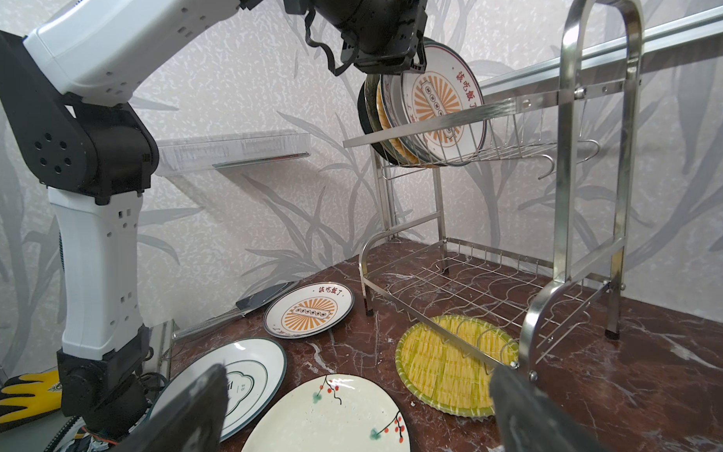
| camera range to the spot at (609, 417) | 30.2 centimetres |
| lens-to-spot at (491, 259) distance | 68.5 centimetres |
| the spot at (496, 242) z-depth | 69.6 centimetres |
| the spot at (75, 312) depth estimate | 30.4 centimetres |
